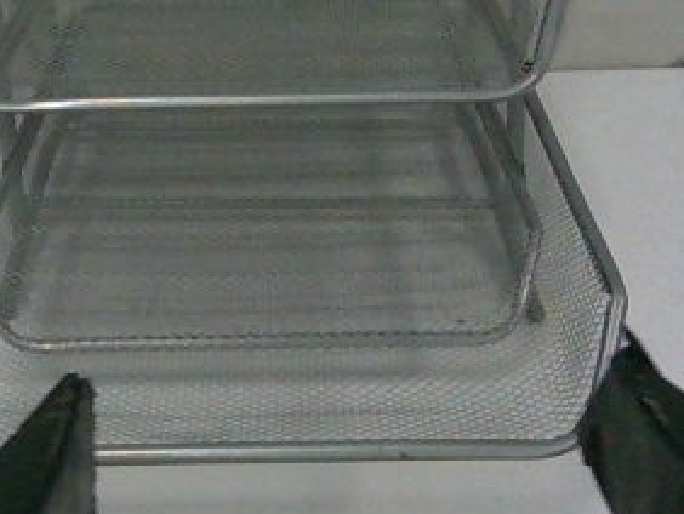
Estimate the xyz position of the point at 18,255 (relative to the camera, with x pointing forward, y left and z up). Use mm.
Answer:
(511, 176, 0)

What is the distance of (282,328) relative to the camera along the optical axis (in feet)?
1.68

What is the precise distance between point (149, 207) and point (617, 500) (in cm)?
51.5

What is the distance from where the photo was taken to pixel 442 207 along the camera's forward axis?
1.983 feet

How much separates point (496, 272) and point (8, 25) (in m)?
0.30

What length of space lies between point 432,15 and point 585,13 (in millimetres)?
112

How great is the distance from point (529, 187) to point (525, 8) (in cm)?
8.3

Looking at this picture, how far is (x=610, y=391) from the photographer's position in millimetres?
100

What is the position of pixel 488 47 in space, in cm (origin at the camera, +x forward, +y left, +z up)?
(47.8, -7.1, 10.3)

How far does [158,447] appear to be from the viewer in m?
0.31

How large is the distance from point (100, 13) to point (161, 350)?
0.979 feet

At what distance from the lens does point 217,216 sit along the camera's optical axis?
587 millimetres

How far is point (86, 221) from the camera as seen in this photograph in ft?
1.88

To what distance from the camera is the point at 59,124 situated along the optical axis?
0.66 meters

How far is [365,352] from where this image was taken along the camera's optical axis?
500mm

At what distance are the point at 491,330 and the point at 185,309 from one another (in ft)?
0.53

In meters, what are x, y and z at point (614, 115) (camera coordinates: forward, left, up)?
(0.704, -0.191, 0.102)

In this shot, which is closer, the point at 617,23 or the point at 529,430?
the point at 529,430

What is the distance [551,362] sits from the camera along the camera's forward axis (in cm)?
35.3
